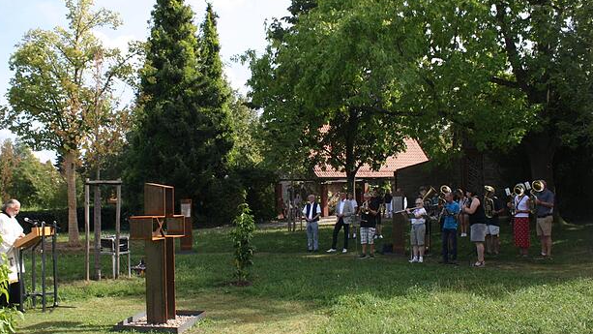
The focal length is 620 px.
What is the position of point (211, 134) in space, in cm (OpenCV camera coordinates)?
(-457, -177, 3330)

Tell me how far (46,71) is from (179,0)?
52.2 feet

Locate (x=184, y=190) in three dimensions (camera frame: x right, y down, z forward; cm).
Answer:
(-601, 124, 3316)

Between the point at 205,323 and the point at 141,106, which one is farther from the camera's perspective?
the point at 141,106

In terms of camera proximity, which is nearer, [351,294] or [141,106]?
[351,294]

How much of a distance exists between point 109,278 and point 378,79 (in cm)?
844

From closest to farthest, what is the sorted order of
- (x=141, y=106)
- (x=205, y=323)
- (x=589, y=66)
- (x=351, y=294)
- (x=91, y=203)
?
1. (x=205, y=323)
2. (x=351, y=294)
3. (x=589, y=66)
4. (x=141, y=106)
5. (x=91, y=203)

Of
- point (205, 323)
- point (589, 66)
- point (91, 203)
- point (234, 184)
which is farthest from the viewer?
point (91, 203)

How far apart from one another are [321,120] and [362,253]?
9.84m

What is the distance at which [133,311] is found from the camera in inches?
391

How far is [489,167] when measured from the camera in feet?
94.8

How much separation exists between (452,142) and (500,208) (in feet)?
33.3

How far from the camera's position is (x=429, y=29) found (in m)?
17.9

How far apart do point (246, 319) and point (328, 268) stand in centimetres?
526

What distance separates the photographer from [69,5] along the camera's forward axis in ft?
68.6

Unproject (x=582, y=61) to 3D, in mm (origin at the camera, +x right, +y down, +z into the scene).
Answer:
(7633, -2814, 17020)

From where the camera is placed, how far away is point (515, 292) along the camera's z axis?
10.1 m

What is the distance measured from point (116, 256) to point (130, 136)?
2727 centimetres

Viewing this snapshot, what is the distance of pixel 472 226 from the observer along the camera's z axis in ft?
48.0

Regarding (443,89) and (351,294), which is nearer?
(351,294)

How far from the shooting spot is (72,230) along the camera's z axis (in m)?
21.0

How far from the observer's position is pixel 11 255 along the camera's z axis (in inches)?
382

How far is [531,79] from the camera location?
779 inches
